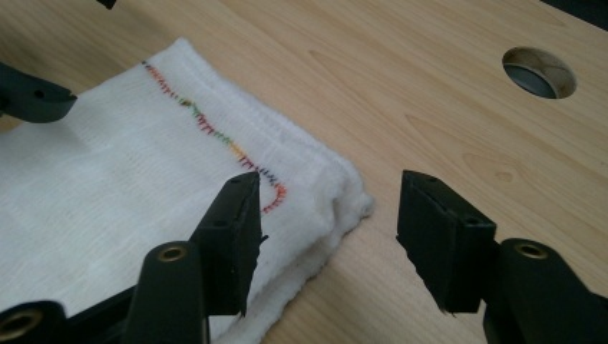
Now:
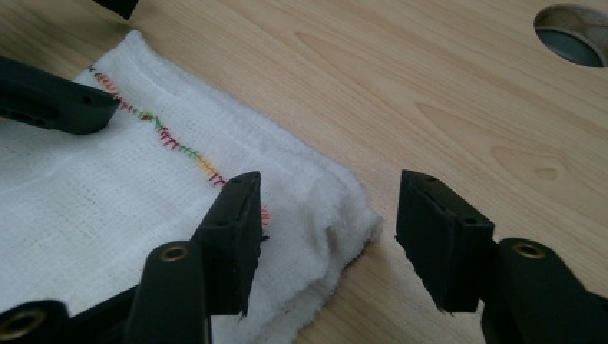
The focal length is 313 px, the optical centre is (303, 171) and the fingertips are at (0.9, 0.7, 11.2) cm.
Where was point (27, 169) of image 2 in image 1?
[96, 140]
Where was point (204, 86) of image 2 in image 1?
[235, 86]
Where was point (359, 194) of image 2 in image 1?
[357, 180]
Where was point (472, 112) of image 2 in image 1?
[449, 125]
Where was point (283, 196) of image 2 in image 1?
[297, 177]
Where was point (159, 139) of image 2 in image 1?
[198, 124]
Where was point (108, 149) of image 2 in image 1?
[156, 128]
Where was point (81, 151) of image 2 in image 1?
[135, 128]
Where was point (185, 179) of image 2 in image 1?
[220, 159]
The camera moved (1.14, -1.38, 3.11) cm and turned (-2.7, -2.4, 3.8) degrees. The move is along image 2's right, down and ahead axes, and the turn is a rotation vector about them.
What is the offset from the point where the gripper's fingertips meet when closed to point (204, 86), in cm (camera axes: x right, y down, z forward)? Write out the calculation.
In image 1: (235, 86)
Lens distortion: small
Corrected for the turn = (235, 86) rotated by (2.7, 2.4, -3.8) degrees = (242, 75)
Parallax in x = 242 − 204 = 38 px
Pixels from centre = 242 − 303 = -61 px
Depth = (focal length × move right − pixels from centre × move ahead) ÷ parallax = (313 × 1.14 − (-61) × 3.11) ÷ 38 = (356.82 − (-189.71)) ÷ 38 = 546.53 ÷ 38 = 14.4 cm
Right of the camera = (x − centre x) × depth ÷ focal length = (204 − 303) × 14.4 ÷ 313 = -4.6 cm
Down from the camera = (y − centre y) × depth ÷ focal length = (86 − 171) × 14.4 ÷ 313 = -3.9 cm
Offset = (right, down, depth) − fingertips = (-4.6, -3.9, 14.4) − (0.9, 0.7, 11.2) = (-5.5, -4.6, 3.2) cm
Between the fingers? no
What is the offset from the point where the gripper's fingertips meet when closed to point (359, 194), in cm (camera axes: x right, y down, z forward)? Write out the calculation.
In image 1: (357, 180)
Lens distortion: small
Corrected for the turn = (357, 180) rotated by (2.7, 2.4, -3.8) degrees = (371, 161)
Parallax in y = 161 − 194 = -33 px
Pixels from centre = 161 − 171 = -10 px
Depth = (focal length × move down − pixels from centre × move ahead) ÷ parallax = (313 × (-1.38) − (-10) × 3.11) ÷ (-33) = (-431.94 − (-31.1)) ÷ (-33) = -400.84 ÷ (-33) = 12.1 cm
Right of the camera = (x − centre x) × depth ÷ focal length = (359 − 303) × 12.1 ÷ 313 = 2.2 cm
Down from the camera = (y − centre y) × depth ÷ focal length = (194 − 171) × 12.1 ÷ 313 = 0.9 cm
Offset = (right, down, depth) − fingertips = (2.2, 0.9, 12.1) − (0.9, 0.7, 11.2) = (1.3, 0.2, 0.9) cm
Between the fingers? maybe
